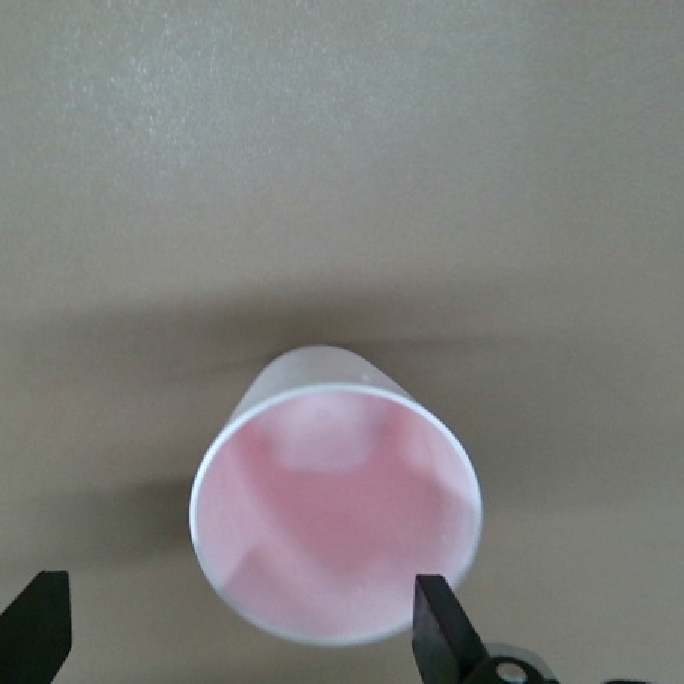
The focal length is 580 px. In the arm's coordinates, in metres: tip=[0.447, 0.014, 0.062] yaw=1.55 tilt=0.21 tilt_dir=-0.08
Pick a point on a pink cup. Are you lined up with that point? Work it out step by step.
Pink cup: at (331, 534)
Spot straight below the gripper: (244, 587)
Gap right in the picture ≈ 0.027 m
Gap up in the picture ≈ -0.004 m
Picture right, in the arm's axes = (cos(yaw), sin(yaw)) = (cos(1.55), sin(1.55)) = (0.021, 1.000)
Picture up, in the arm's axes = (-sin(yaw), cos(yaw)) = (-1.000, 0.021)
Move = gap right × picture right + gap up × picture up = 0.027 × (0.021, 1.000) + (-0.004) × (-1.000, 0.021) = (0.005, 0.027) m
Target = tip + move = (0.447, 0.014) + (0.005, 0.027) = (0.452, 0.041) m
Distance to move = √(0.005² + 0.027²) = 0.027 m
Lined up (within 0.02 m)? 0.027 ≥ 0.02, so no
